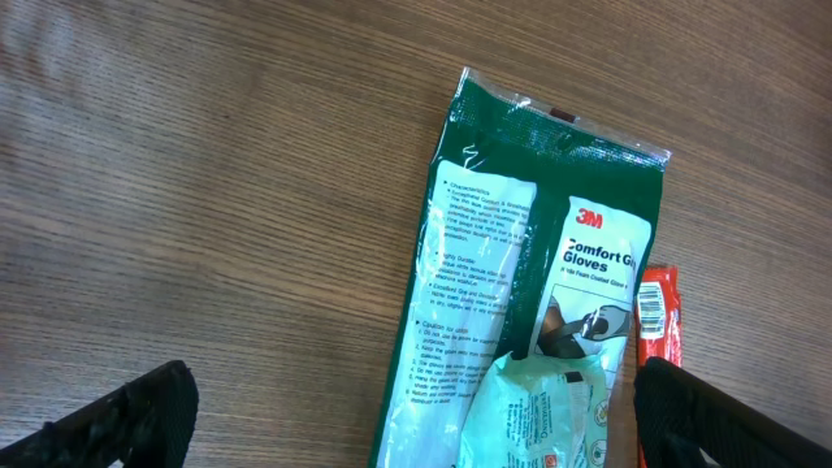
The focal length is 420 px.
what's the side-to-side gap from the fingers to the red packet
14.0 cm right

Project the fingertip-to-red packet vector onto the approach axis: how long is it?
about 13.5 cm

